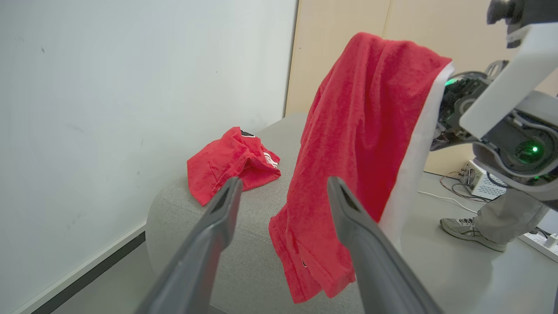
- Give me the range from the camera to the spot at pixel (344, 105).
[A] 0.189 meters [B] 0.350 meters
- [A]
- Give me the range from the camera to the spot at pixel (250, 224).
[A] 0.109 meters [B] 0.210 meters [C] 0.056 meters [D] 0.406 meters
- [D]
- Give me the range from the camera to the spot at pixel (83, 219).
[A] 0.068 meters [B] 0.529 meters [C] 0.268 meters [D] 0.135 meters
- [B]
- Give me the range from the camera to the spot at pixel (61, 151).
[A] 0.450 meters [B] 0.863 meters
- [A]
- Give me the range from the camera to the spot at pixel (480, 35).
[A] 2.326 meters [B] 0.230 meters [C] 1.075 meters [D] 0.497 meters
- [C]
